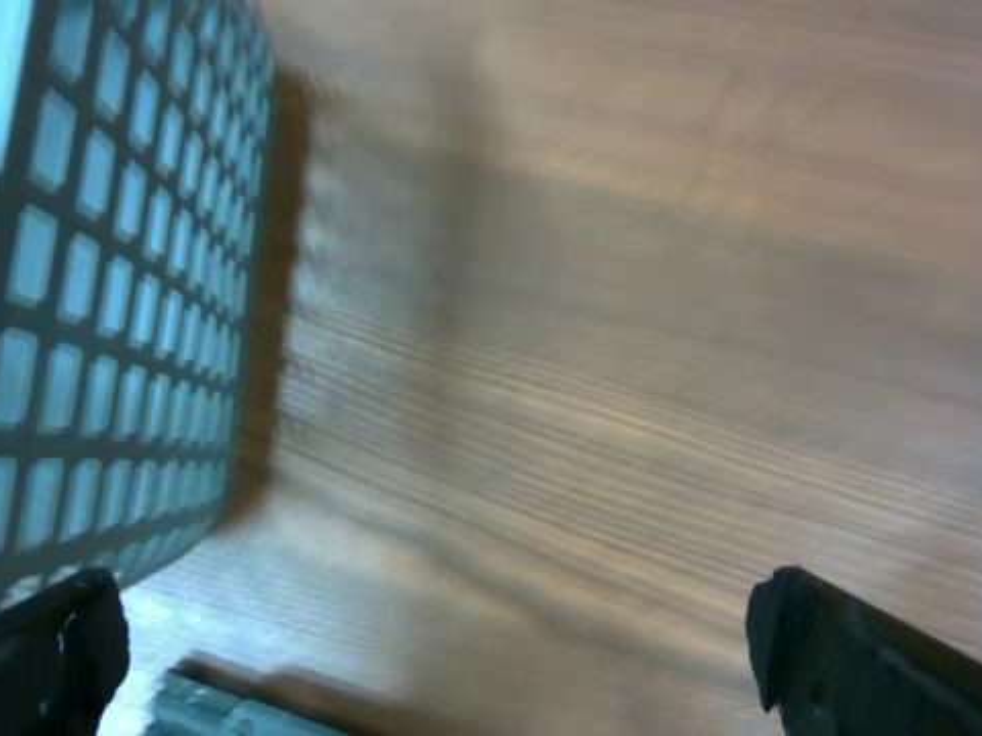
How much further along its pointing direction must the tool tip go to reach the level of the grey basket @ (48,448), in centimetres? around 10.3 centimetres
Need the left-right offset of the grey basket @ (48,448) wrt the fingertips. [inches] left by 4.9 inches
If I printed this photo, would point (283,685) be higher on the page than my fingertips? no
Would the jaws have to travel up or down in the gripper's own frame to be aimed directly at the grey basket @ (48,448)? down
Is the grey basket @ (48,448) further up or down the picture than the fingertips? up
